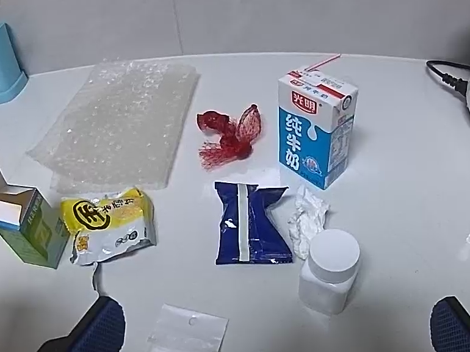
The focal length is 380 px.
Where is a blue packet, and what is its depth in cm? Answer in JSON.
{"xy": [249, 236], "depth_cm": 33.4}
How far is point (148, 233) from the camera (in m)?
0.342
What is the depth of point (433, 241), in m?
0.347
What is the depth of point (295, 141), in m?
0.376
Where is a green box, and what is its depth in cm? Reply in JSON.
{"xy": [35, 230], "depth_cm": 29.6}
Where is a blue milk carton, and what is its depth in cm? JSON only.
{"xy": [317, 107], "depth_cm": 32.4}
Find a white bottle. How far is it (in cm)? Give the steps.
Position in the image: (327, 274)
Opposite edges: (304, 262), (354, 278)
Size in pixels = sqrt((354 - 304)^2 + (278 - 262)^2) = 52 px
True size: about 3.8 cm
Distance from the camera = focal length * true size / size in pixels = 380 * 3.8 / 52 = 27.8 cm
